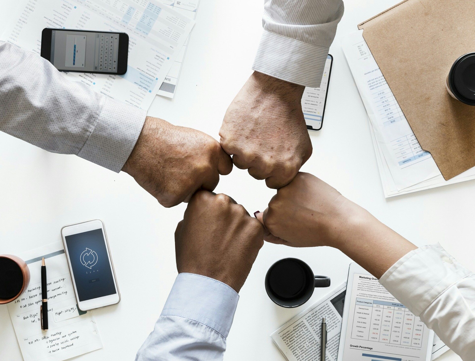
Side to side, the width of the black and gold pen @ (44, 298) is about 0.9 centimetres.
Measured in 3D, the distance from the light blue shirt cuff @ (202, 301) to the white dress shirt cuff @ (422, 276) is 28.1 centimetres.
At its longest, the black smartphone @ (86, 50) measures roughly 13.9 centimetres.
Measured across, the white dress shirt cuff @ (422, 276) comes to 9.5 centimetres.
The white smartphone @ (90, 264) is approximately 6.8 centimetres in width.
